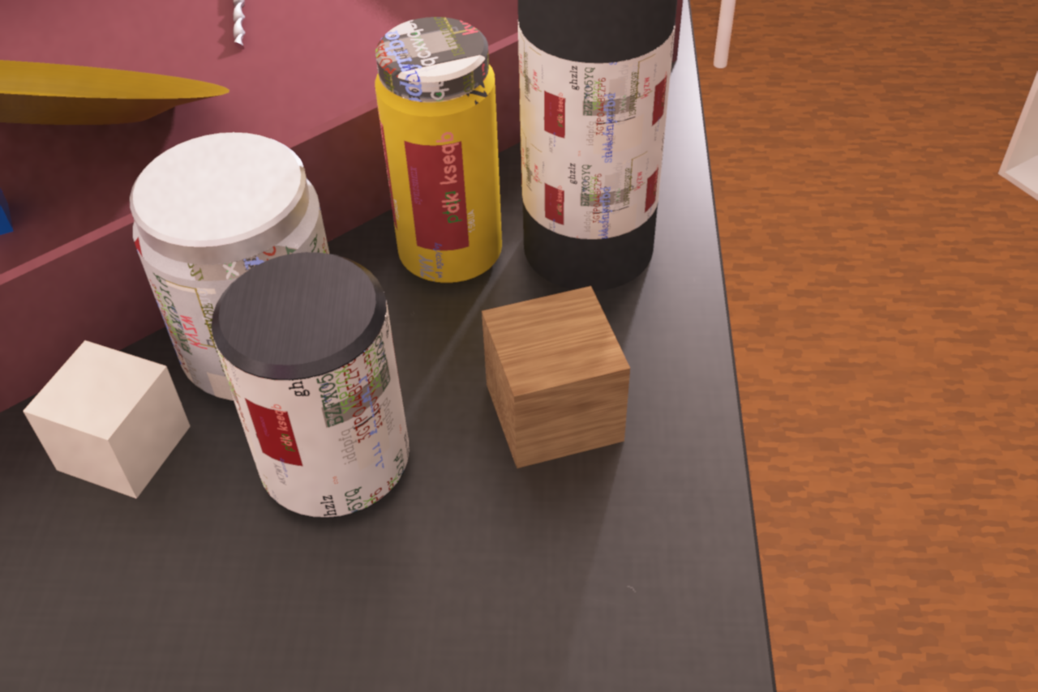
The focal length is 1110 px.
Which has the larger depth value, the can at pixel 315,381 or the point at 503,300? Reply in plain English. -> Given the can at pixel 315,381 and the point at 503,300, the farther one from the lens is the point at 503,300.
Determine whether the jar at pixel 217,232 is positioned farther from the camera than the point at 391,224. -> No
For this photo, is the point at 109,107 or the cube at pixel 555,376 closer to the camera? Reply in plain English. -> From the camera's viewpoint, the closer of the point at 109,107 and the cube at pixel 555,376 is the cube at pixel 555,376.
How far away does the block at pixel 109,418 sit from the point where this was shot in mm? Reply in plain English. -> Along the camera's viewing axis, the block at pixel 109,418 is 511mm out.
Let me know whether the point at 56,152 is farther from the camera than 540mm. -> Yes
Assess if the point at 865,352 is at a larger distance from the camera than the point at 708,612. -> Yes
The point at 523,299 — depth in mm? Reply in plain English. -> The distance from the camera to the point at 523,299 is 621mm.
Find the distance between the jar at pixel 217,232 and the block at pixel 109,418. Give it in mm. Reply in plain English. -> The straight-line distance between the jar at pixel 217,232 and the block at pixel 109,418 is 101mm.
